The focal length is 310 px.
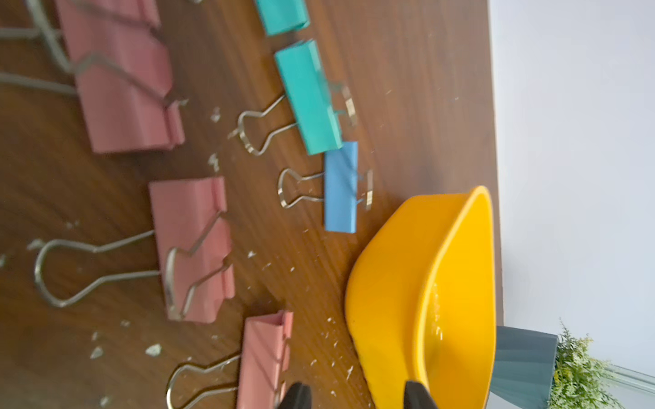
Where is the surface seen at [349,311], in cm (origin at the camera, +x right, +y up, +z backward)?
(1.6, -6.9, -20.7)

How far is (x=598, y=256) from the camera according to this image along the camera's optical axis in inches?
21.60

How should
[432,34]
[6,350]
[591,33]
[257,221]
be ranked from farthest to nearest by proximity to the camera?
[591,33], [432,34], [257,221], [6,350]

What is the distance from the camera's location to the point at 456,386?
13.19 inches

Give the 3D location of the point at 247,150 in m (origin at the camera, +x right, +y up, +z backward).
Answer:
(-0.039, 0.024, -0.155)

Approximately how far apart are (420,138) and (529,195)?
1.305 ft

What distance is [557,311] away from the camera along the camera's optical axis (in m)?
0.671

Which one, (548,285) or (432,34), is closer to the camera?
(432,34)

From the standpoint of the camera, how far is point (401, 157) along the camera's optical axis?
0.272m

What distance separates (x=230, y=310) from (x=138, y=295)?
43 millimetres

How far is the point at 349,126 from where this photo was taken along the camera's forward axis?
212 millimetres

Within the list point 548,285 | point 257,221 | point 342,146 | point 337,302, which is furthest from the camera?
point 548,285

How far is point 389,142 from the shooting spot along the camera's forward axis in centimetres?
25.5

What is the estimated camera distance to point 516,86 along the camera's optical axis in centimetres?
47.5

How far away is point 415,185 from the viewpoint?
300 millimetres

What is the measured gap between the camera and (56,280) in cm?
10.6

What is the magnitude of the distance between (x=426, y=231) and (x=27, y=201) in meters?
0.184

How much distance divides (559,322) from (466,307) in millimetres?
559

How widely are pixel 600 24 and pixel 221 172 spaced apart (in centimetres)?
51.9

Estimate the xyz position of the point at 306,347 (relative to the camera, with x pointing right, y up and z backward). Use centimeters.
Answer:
(-1.3, -8.7, -19.7)

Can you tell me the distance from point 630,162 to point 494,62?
25.7 centimetres

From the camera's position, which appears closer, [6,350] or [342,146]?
[6,350]

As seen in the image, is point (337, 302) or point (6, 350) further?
point (337, 302)
